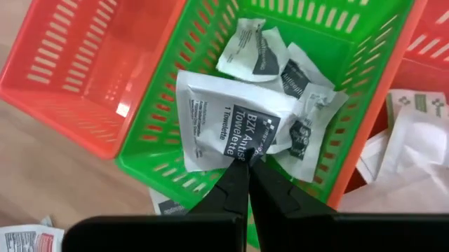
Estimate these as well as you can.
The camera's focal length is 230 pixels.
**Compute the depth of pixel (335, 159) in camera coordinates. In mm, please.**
108 mm.

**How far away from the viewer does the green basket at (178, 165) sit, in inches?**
6.0 in.

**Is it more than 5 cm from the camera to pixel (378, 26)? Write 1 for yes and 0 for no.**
1

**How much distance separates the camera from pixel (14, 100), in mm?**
152 mm.

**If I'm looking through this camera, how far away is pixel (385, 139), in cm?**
13.4 cm.

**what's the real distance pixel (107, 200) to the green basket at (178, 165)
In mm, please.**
89 mm.

